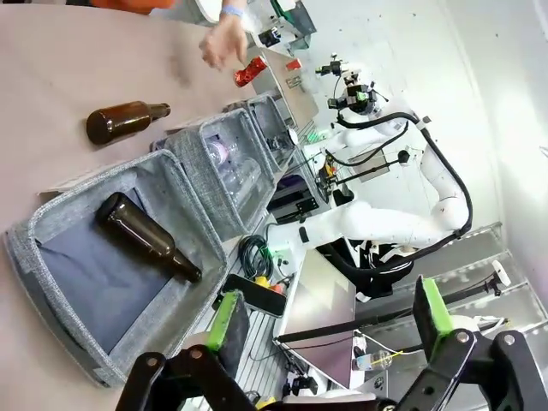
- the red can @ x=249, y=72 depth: 97 centimetres
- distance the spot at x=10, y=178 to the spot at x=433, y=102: 361 centimetres
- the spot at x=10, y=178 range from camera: 27 centimetres
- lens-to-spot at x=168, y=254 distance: 43 centimetres
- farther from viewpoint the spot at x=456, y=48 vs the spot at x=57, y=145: The spot at x=456, y=48
